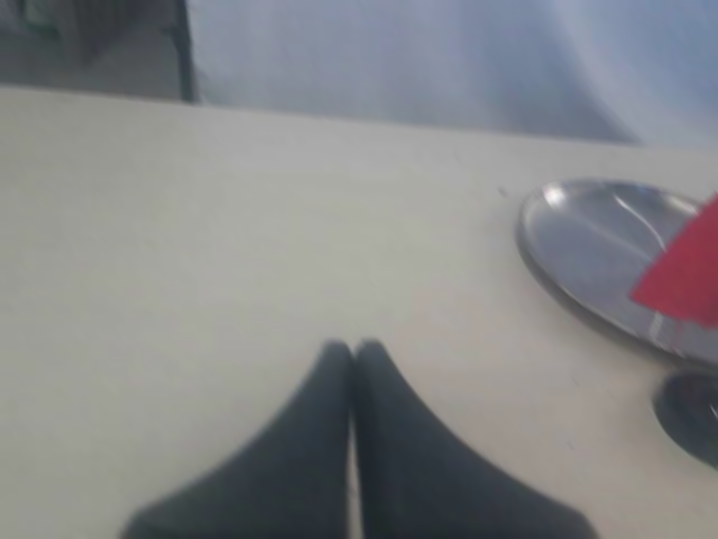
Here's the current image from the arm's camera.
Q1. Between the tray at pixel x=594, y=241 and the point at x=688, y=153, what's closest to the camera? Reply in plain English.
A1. The tray at pixel x=594, y=241 is closer.

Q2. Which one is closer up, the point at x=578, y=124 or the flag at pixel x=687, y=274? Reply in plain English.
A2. The flag at pixel x=687, y=274 is closest.

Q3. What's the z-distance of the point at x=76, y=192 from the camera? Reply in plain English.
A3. 478 millimeters, roughly.

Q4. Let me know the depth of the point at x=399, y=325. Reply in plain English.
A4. The depth is 386 millimeters.

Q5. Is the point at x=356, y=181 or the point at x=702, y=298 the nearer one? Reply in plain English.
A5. The point at x=702, y=298 is the nearer one.

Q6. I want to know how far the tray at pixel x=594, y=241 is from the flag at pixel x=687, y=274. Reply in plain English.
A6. My estimate is 145 millimeters.

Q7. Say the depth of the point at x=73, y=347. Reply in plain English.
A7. That's 340 millimeters.

